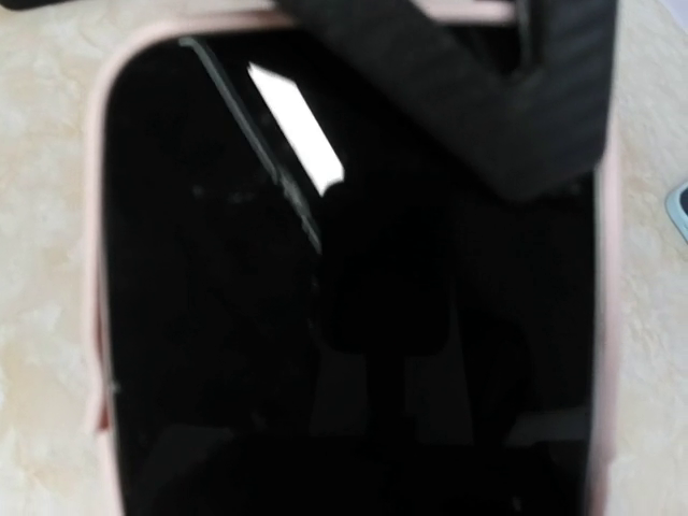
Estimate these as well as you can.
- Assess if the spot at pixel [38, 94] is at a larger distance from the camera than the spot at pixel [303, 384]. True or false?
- true
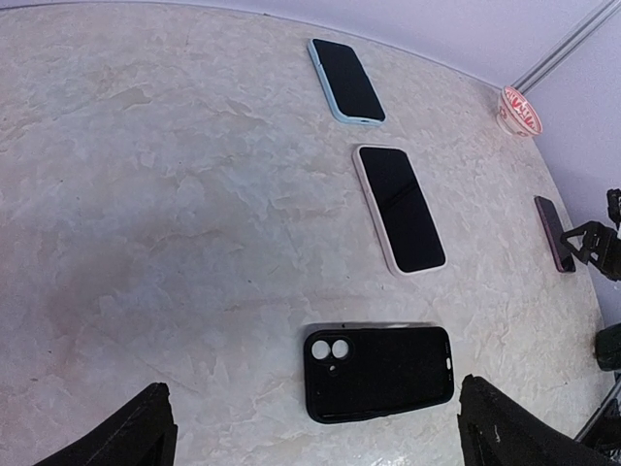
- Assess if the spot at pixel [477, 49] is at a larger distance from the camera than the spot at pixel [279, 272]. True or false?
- true
